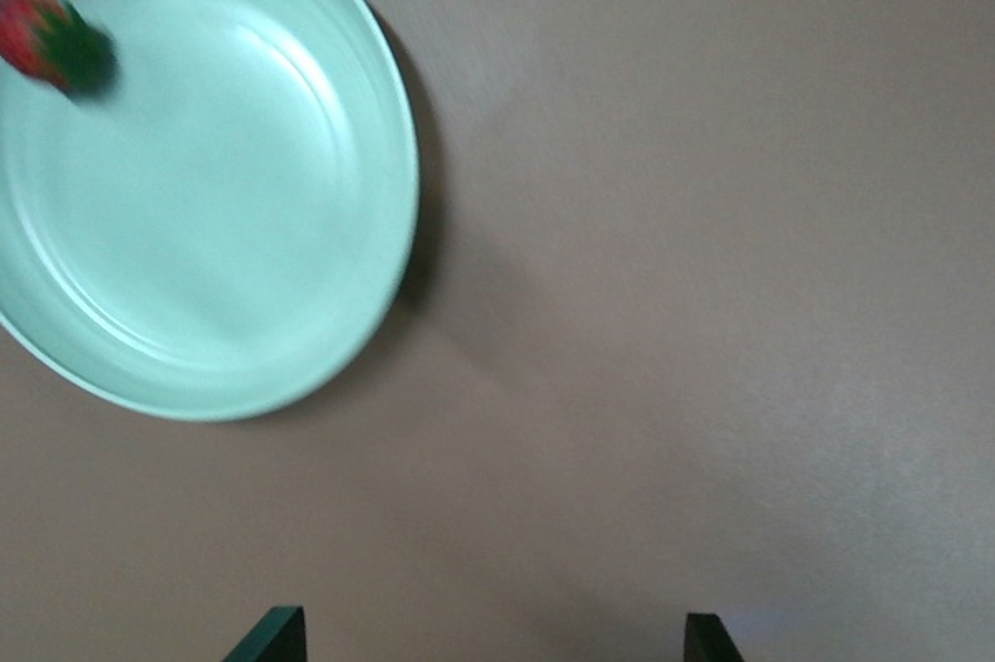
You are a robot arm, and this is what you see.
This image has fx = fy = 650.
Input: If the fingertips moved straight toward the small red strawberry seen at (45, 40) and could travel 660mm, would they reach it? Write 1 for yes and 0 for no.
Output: 1
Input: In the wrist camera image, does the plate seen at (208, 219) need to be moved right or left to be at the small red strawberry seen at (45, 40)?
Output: left
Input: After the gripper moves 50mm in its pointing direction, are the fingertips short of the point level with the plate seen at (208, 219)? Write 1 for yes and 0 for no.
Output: 1
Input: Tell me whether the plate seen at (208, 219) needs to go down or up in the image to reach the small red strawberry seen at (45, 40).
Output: up
